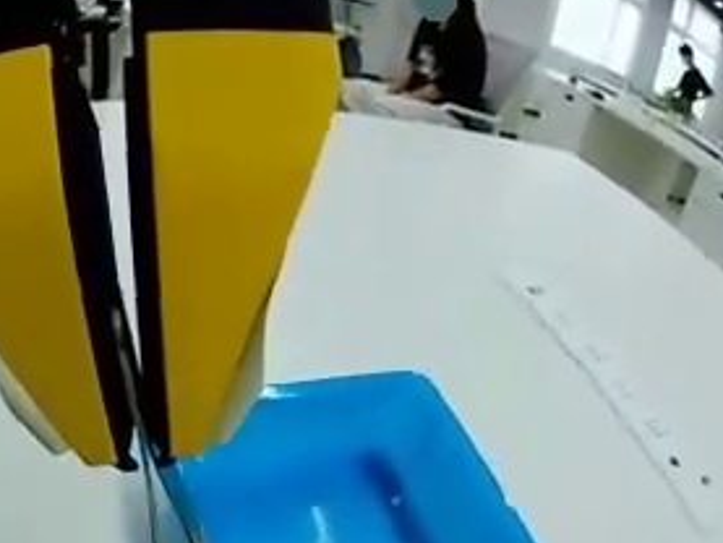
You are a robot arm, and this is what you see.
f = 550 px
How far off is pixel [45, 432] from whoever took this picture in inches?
2.0 inches
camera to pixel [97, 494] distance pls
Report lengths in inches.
8.1 inches
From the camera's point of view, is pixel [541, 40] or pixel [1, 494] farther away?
Pixel [541, 40]
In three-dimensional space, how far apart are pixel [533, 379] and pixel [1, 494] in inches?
13.3 inches
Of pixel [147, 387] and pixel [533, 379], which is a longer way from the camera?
Pixel [533, 379]
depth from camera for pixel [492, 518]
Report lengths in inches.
8.2 inches
